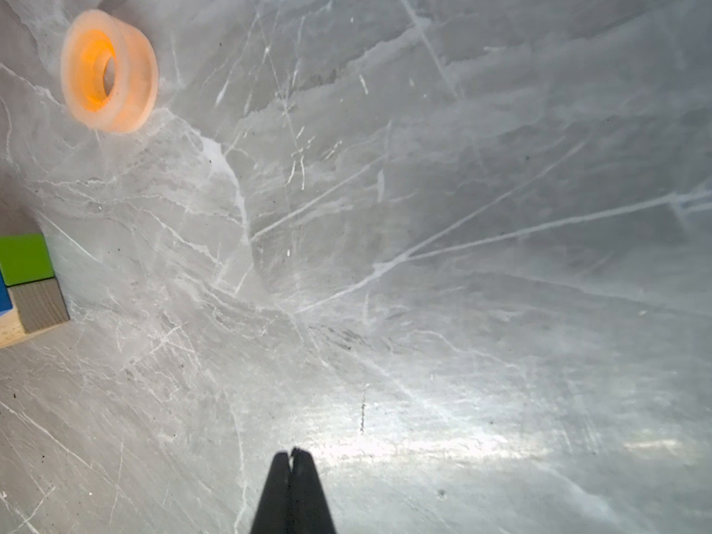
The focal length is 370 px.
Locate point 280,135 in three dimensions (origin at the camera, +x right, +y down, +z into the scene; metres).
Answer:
(-0.034, -0.054, 0.157)

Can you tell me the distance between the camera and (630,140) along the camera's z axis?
0.415 feet

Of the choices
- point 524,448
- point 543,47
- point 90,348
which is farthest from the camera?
point 90,348

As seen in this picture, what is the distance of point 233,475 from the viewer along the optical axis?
196 millimetres

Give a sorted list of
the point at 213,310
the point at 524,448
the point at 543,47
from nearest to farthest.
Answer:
the point at 543,47 → the point at 524,448 → the point at 213,310

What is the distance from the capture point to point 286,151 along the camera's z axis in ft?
0.52

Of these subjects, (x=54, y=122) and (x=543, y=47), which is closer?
(x=543, y=47)

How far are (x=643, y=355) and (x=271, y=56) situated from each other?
169 mm

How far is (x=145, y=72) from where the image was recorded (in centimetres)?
16.5

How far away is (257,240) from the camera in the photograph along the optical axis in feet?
0.55

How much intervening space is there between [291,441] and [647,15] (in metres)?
0.20

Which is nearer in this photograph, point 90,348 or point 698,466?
point 698,466

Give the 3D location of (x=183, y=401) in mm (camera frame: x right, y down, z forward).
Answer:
(-100, 73, 199)

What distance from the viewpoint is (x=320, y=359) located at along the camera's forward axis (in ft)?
0.55

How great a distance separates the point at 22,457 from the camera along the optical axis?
0.27 m

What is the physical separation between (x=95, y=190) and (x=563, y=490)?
0.855 ft

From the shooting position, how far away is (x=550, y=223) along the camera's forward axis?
13.6 centimetres

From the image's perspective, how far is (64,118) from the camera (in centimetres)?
19.5

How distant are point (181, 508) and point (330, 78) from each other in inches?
9.50

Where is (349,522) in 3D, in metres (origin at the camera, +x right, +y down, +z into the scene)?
(-0.005, 0.113, 0.178)

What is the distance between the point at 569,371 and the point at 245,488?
163 mm

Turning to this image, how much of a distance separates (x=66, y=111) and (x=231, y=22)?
125 mm

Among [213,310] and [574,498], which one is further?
[213,310]
